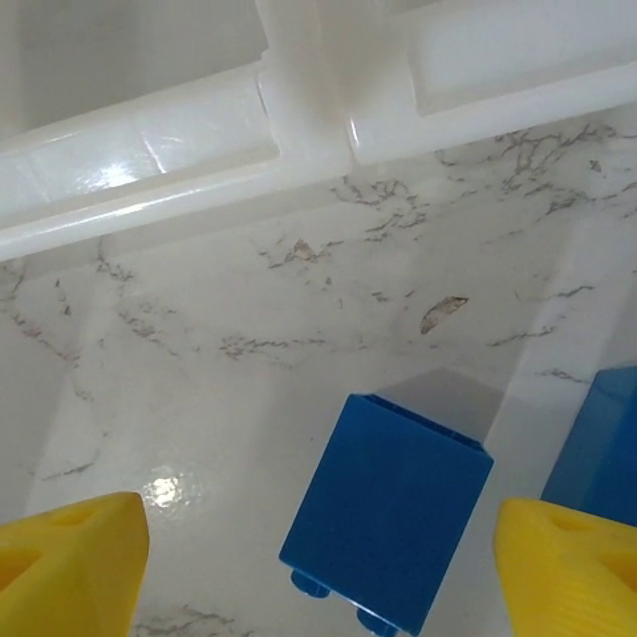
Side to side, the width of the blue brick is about 32 mm.
